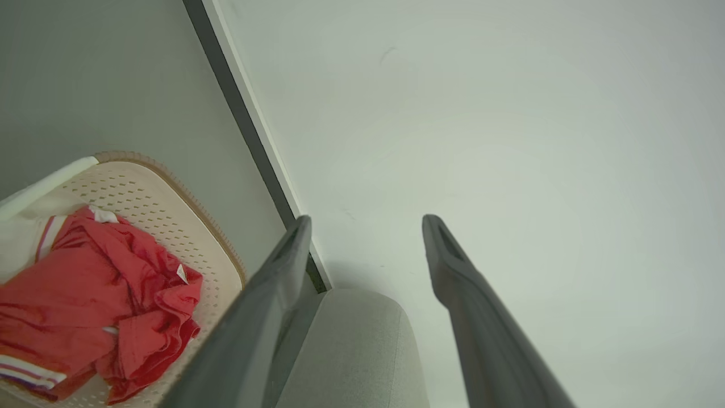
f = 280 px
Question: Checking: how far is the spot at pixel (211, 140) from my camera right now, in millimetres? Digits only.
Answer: 547

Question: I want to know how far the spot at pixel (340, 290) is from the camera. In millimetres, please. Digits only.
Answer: 741

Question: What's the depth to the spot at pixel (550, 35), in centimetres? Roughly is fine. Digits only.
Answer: 42

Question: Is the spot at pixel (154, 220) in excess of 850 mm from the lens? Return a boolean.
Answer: false

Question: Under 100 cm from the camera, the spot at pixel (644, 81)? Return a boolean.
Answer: true

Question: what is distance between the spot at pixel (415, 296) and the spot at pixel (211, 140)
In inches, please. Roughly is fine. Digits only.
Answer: 27

